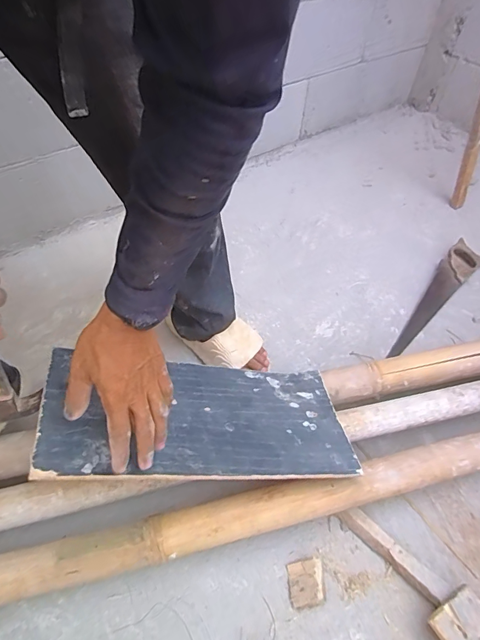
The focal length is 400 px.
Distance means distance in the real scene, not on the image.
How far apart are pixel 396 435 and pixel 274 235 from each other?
62.0cm

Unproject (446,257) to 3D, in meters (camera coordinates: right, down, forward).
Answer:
(0.561, -0.170, 1.081)

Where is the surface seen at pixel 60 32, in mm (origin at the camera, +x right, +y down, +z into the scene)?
(-181, -290, 403)

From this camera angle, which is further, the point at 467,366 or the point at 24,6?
the point at 467,366

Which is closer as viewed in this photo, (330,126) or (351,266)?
(351,266)

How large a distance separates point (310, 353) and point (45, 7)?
2.374 ft

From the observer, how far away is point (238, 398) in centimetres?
64.0

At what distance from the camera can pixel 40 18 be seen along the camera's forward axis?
0.40 m

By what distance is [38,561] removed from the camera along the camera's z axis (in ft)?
1.76

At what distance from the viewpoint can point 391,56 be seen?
1.40 meters

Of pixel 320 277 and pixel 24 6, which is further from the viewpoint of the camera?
pixel 320 277

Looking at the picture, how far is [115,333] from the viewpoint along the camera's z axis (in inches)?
15.93

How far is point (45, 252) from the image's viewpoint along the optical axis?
3.451 feet

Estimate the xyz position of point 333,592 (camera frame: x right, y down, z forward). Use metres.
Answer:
(0.145, 0.423, 0.619)

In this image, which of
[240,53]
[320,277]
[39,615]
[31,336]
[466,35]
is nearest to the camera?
[240,53]

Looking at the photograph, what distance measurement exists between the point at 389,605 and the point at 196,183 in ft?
2.24

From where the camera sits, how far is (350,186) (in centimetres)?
134.1

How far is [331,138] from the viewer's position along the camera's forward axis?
1.48 m

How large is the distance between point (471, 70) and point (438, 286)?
98.4 cm

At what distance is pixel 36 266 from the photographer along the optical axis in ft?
3.36

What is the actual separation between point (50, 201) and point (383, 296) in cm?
85.1

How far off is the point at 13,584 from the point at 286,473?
0.39 m

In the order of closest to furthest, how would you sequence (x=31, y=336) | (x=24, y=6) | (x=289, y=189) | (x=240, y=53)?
1. (x=240, y=53)
2. (x=24, y=6)
3. (x=31, y=336)
4. (x=289, y=189)
